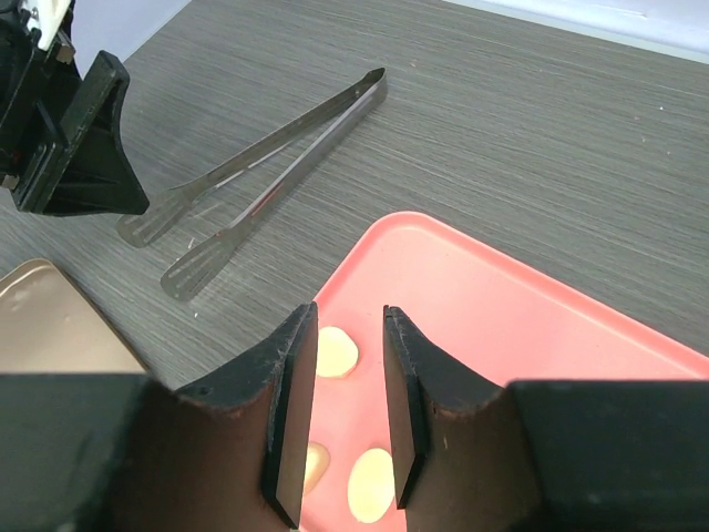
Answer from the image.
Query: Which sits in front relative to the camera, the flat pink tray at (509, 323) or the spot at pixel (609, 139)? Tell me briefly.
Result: The flat pink tray at (509, 323) is nearer the lens.
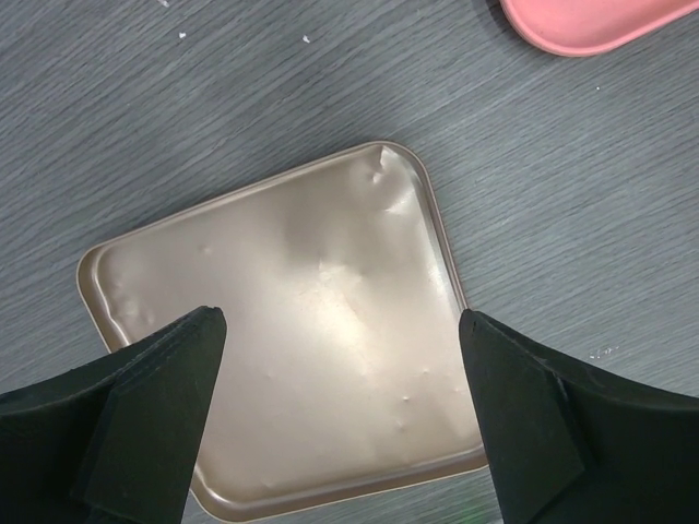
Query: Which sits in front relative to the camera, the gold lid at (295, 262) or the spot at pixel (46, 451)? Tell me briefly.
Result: The spot at pixel (46, 451) is nearer the lens.
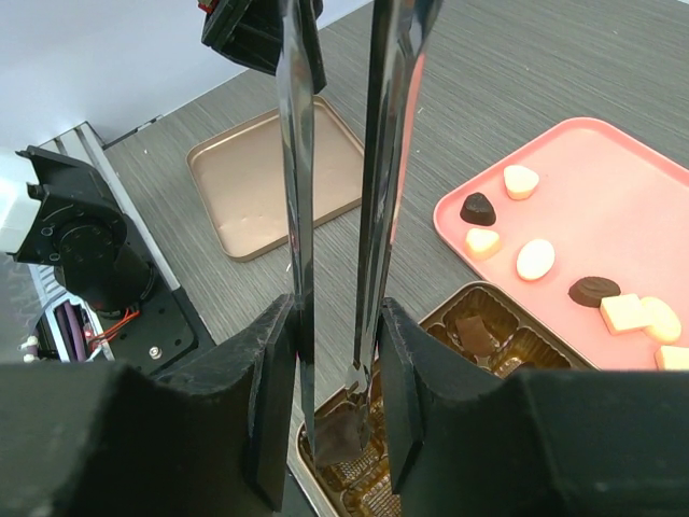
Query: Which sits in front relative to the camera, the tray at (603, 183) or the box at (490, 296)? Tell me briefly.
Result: The box is nearer the lens.
